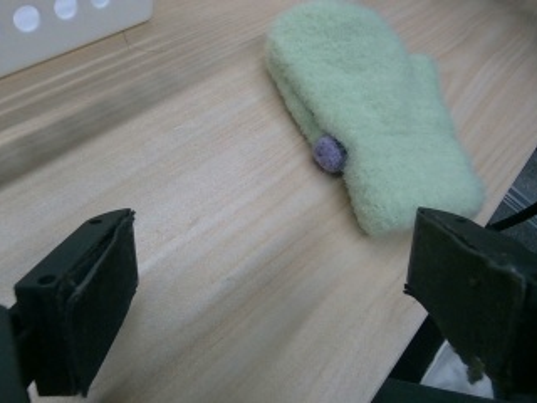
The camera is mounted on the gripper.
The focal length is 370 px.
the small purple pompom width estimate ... 15 millimetres.
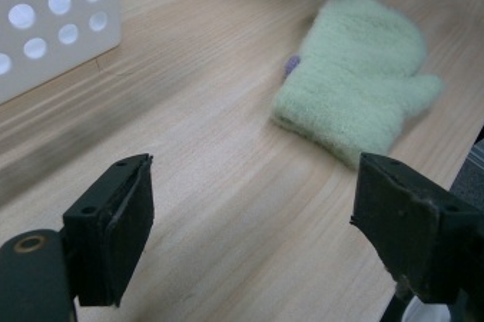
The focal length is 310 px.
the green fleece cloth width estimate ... 68 millimetres.
